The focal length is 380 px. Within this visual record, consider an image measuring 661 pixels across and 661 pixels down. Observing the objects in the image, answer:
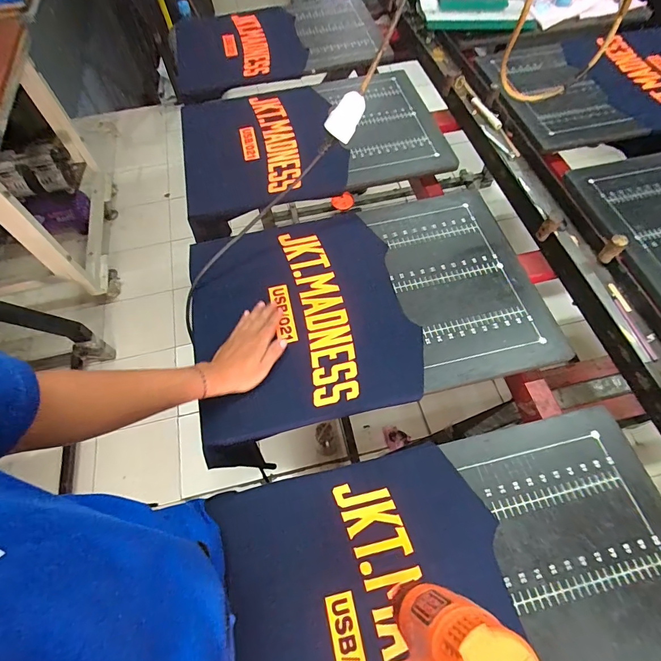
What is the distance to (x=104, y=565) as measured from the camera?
0.866 ft

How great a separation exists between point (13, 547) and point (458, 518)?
0.469m

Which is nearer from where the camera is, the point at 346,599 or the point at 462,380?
the point at 346,599

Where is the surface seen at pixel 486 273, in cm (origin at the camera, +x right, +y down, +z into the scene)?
(28.6, -10.5, 69.6)

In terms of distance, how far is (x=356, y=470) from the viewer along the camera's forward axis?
0.535 meters

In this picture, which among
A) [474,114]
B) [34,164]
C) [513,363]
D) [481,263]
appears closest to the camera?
[513,363]

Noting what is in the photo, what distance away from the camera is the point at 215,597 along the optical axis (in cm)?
37.2

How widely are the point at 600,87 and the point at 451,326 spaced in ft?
2.809

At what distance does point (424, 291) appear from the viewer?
685 mm

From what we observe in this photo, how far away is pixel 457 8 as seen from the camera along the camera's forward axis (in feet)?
3.667

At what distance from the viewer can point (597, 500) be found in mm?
507

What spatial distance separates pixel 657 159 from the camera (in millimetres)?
844

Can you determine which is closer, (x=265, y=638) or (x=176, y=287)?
(x=265, y=638)

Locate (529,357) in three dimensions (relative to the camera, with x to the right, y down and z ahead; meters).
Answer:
(0.321, 0.044, 0.611)

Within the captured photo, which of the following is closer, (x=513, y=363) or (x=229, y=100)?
(x=513, y=363)

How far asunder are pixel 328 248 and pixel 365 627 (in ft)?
1.945

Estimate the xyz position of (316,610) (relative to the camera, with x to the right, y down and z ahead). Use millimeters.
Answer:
(-18, 344, 464)

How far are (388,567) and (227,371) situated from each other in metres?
0.345

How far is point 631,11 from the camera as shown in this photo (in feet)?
3.944

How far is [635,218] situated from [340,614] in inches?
34.13

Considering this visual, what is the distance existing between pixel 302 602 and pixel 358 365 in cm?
32.9

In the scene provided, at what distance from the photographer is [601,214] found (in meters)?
0.755

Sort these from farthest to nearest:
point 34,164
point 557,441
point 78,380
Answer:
point 34,164
point 557,441
point 78,380
